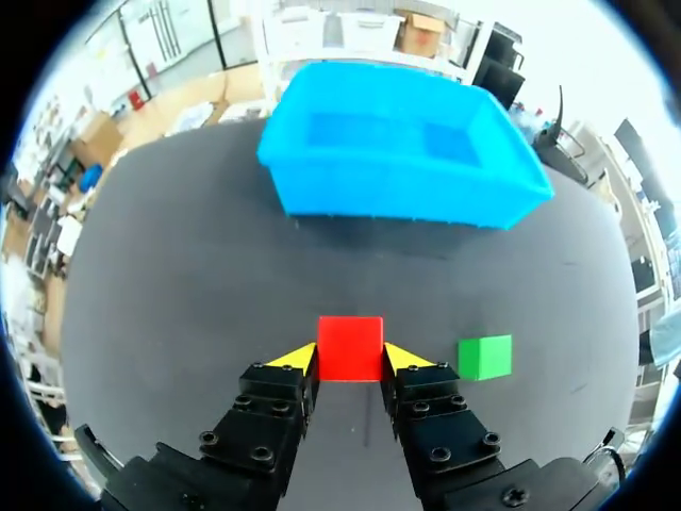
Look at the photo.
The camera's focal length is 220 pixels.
### Tell me how far into the scene the green cube near (486, 358) sits, measured from the camera. A rough figure will do. Write numbers in words.
twelve centimetres

### Where along the depth axis is the blue plastic box near (394, 197), counting from the camera? A rough figure will do. Write numbers in words.
sixteen centimetres

### If I drew a straight line from the green cube near (486, 358) to the blue plastic box near (394, 197), how long would it be? A rough figure will do. Write numbers in words.
thirteen centimetres

